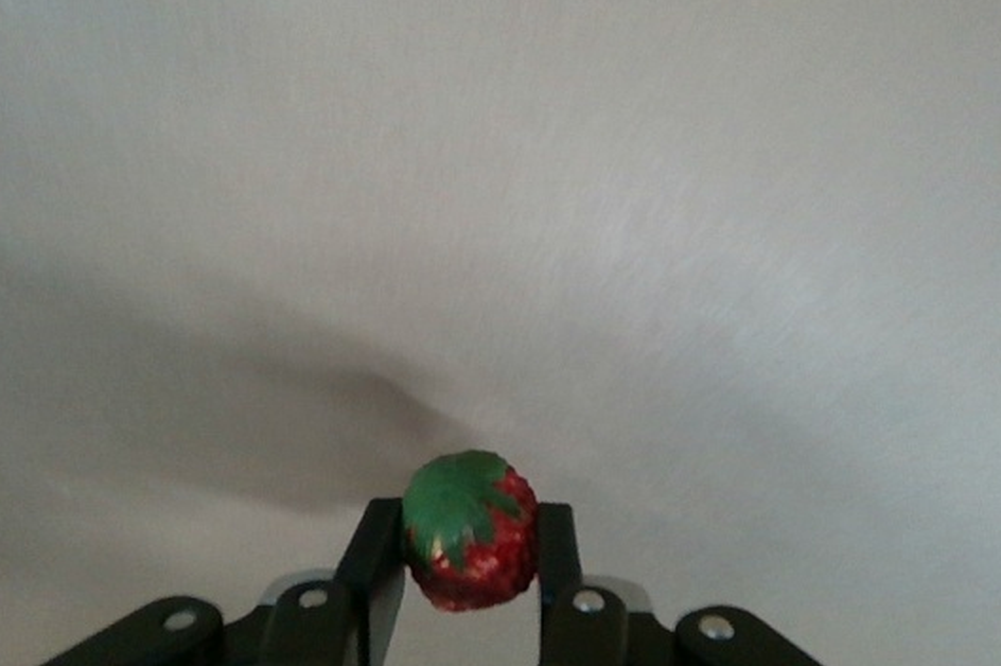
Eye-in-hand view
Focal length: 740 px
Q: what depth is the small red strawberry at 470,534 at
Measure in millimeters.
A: About 136 mm from the camera.
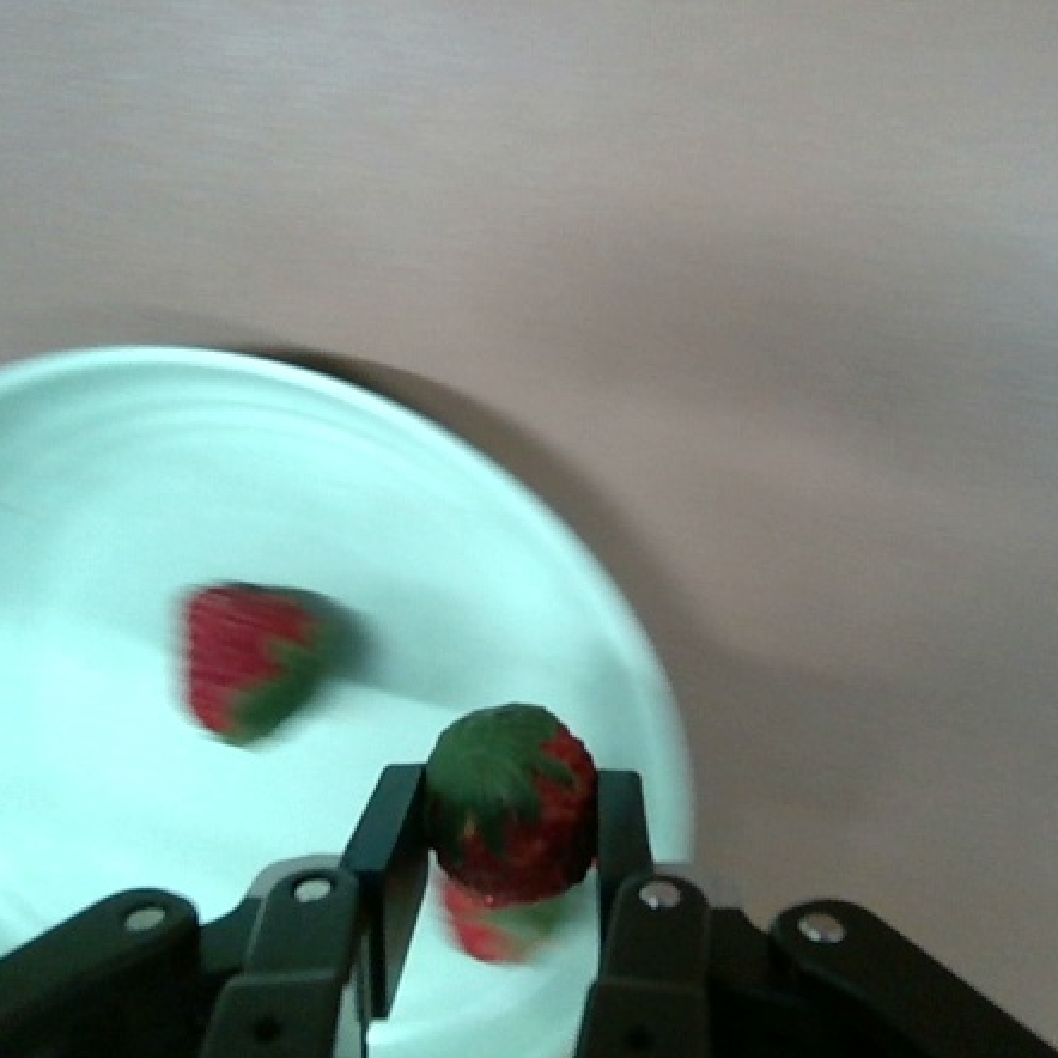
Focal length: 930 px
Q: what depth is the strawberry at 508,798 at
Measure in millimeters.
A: About 140 mm from the camera.
